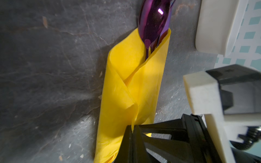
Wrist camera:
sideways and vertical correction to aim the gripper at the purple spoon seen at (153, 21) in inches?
1.0 in right, 3.8 in up
